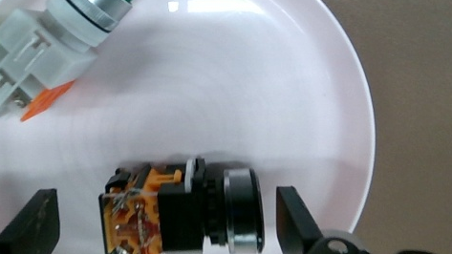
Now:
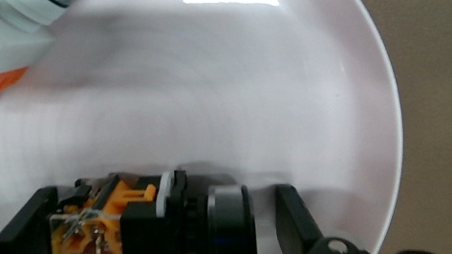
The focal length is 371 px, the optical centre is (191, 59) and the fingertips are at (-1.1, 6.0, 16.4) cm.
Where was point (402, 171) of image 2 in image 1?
[379, 158]
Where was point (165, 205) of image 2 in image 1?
[191, 184]
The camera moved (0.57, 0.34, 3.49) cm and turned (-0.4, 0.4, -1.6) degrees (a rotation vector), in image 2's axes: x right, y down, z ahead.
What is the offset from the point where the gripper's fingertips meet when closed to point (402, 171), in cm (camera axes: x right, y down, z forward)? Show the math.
Match in image 1: (379, 158)
Lens distortion: small
Corrected for the turn = (379, 158) rotated by (0.4, -0.4, 1.6) degrees = (373, 160)
Disparity in x = 373 - 402 = -29 px
Pixels from centre = 373 - 191 = 182 px
Depth = (focal length · move right - pixels from centre · move ahead) / disparity = (371 · 0.57 - 182 · 3.49) / (-29) = (211.47 - 635.18) / (-29) = -423.71 / (-29) = 14.6 cm
Right of the camera = (x - centre x) · depth / focal length = (402 - 191) · 14.6 / 371 = 8.3 cm
Down from the camera = (y - centre y) · depth / focal length = (171 - 59) · 14.6 / 371 = 4.4 cm
Offset = (right, down, depth) - fingertips = (8.3, 4.4, 14.6) - (-1.1, 6.0, 16.4) = (9.4, -1.6, -1.8) cm
Is that point where the fingertips would close? no
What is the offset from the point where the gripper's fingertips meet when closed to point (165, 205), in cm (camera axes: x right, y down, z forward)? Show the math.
Match in image 1: (191, 184)
Lens distortion: small
Corrected for the turn = (191, 184) rotated by (0.4, -0.4, 1.6) degrees = (185, 181)
Disparity in y = 181 - 205 = -24 px
Pixels from centre = 181 - 59 = 122 px
Depth = (focal length · move down - pixels from centre · move ahead) / disparity = (371 · 0.34 - 122 · 3.49) / (-24) = (126.14 - 425.78) / (-24) = -299.64 / (-24) = 12.5 cm
Right of the camera = (x - centre x) · depth / focal length = (165 - 191) · 12.5 / 371 = -0.9 cm
Down from the camera = (y - centre y) · depth / focal length = (205 - 59) · 12.5 / 371 = 4.9 cm
Offset = (right, down, depth) - fingertips = (-0.9, 4.9, 12.5) - (-1.1, 6.0, 16.4) = (0.2, -1.1, -3.9) cm
Is that point where the fingertips would close? maybe
